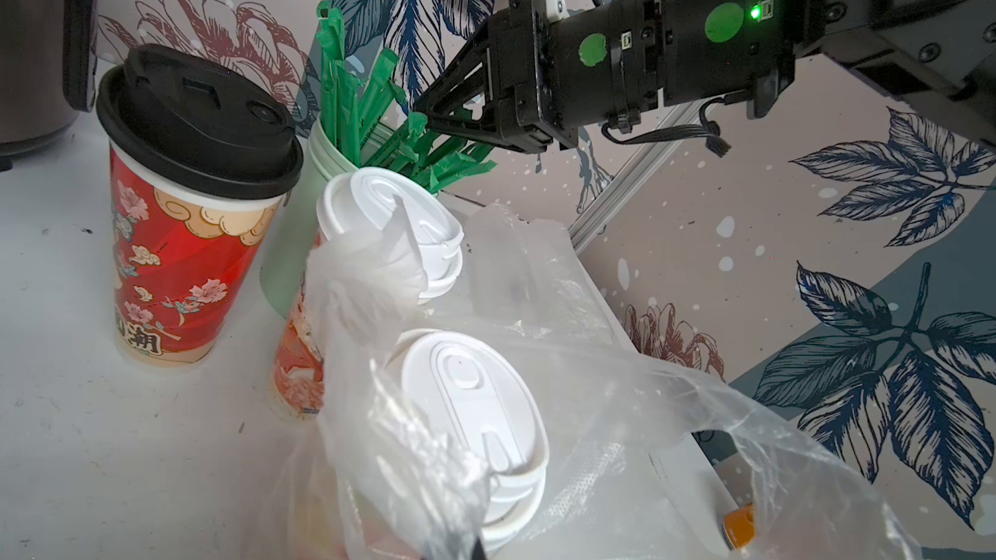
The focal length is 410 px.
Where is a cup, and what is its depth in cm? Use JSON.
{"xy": [206, 149], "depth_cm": 17.8}
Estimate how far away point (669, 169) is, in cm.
81.6
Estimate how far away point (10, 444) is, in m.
0.219
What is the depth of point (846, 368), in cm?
56.1
